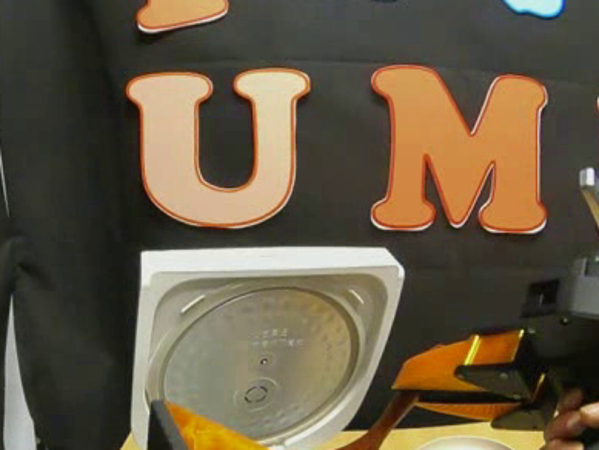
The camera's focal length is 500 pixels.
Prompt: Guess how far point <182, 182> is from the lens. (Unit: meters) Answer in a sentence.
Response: As far as I can tell, point <182, 182> is 0.89 m from the camera.

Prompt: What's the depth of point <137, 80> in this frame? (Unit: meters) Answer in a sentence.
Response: The depth of point <137, 80> is 0.86 m.

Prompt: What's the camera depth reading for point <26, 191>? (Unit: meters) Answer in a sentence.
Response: Point <26, 191> has a depth from the camera of 0.87 m.

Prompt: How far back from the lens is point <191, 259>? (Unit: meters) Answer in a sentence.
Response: The picture puts point <191, 259> at a depth of 0.39 m.

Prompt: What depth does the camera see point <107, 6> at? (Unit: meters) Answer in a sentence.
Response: The camera sees point <107, 6> at a depth of 0.83 m.

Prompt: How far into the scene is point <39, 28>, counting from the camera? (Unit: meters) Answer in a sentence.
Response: Point <39, 28> has a depth from the camera of 0.82 m.

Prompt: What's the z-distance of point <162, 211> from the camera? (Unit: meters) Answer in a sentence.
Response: The range from the camera to point <162, 211> is 0.90 m.

